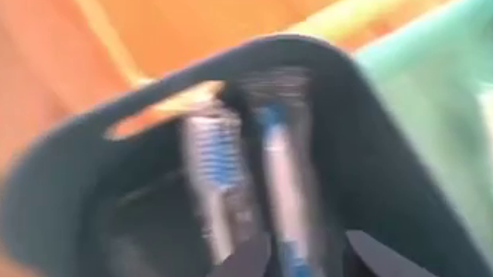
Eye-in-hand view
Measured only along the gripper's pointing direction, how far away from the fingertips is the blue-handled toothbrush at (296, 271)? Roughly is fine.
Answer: about 72 mm
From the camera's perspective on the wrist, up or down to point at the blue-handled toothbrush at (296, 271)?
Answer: down
